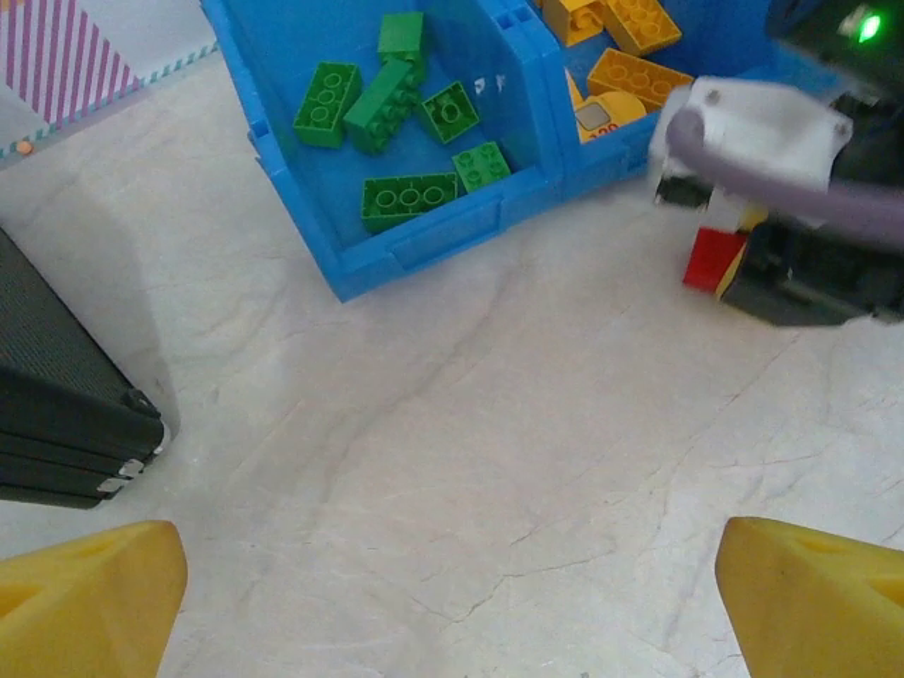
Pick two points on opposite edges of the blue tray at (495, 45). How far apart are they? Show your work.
Actual size ≈ 16.3 cm
Edges: (260, 157), (548, 31)
Size in pixels = √((548 − 260)² + (157 − 31)²) = 314 px
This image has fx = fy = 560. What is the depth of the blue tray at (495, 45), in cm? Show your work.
Depth = focal length × actual size ÷ size in pixels = 560 × 16.3 ÷ 314 = 29.1 cm
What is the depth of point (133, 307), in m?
0.394
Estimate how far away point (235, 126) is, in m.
0.444
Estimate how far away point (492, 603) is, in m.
0.296
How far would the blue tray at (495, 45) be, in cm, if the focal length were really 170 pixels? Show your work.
Depth = focal length × actual size ÷ size in pixels = 170 × 16.3 ÷ 314 = 8.8 cm
